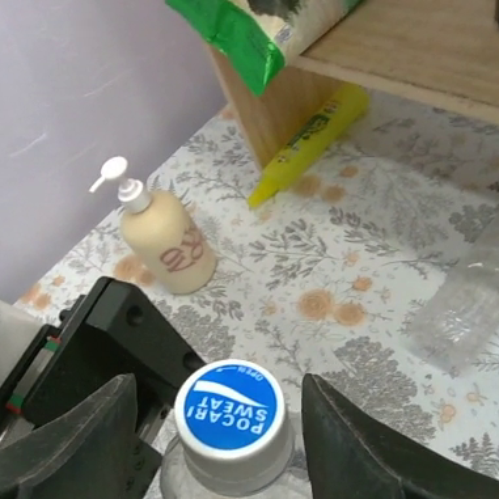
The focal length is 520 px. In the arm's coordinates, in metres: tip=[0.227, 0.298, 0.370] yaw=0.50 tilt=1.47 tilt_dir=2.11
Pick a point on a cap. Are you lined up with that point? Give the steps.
Cap: at (229, 411)
Going straight down, the gripper lands at: (218, 386)
Gap right in the image ≈ 0.008 m
Gap up in the image ≈ -0.013 m
Image right, in the arm's axes = (cos(yaw), sin(yaw)) = (cos(0.50), sin(0.50)) = (0.878, 0.479)
Image up, in the arm's axes = (-sin(yaw), cos(yaw)) = (-0.479, 0.878)
Move = gap right * image right + gap up * image up = 0.008 * (0.878, 0.479) + (-0.013) * (-0.479, 0.878) = (0.013, -0.008) m
Target = tip + move = (0.227, 0.298) + (0.013, -0.008) = (0.240, 0.290) m
Length of the move = sqrt(0.013^2 + (-0.008)^2) = 0.015 m
Lined up (within 0.02 m)? 0.015 < 0.02, so yes
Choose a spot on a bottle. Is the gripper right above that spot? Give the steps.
Bottle: at (160, 229)
Going straight down, the gripper lands at: (218, 386)
Gap right in the image ≈ -0.165 m
Gap up in the image ≈ 0.325 m
Image right, in the arm's axes = (cos(yaw), sin(yaw)) = (cos(0.50), sin(0.50)) = (0.878, 0.479)
Image up, in the arm's axes = (-sin(yaw), cos(yaw)) = (-0.479, 0.878)
Move = gap right * image right + gap up * image up = -0.165 * (0.878, 0.479) + 0.325 * (-0.479, 0.878) = (-0.301, 0.206) m
Target = tip + move = (0.227, 0.298) + (-0.301, 0.206) = (-0.074, 0.504) m
Length of the move = sqrt((-0.301)^2 + 0.206^2) = 0.365 m
Lined up (within 0.02 m)? 0.365 >= 0.02, so no
